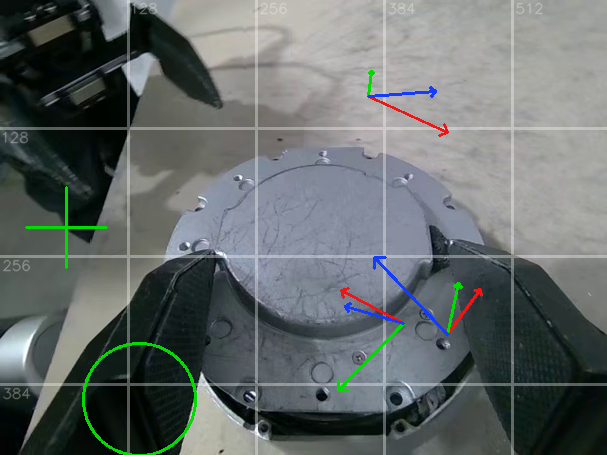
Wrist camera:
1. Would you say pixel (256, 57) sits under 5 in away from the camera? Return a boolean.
False
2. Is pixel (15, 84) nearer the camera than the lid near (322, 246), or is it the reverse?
The lid near (322, 246).
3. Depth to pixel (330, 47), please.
Approx. 10.3 in.
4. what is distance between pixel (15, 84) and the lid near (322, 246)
Approx. 5.9 in.
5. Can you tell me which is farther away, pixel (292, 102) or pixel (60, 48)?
Pixel (292, 102).
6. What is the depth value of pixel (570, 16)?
Approx. 8.8 in.
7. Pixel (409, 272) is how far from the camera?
Approx. 3.7 in.
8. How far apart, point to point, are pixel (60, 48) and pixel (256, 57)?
Approx. 5.6 in.
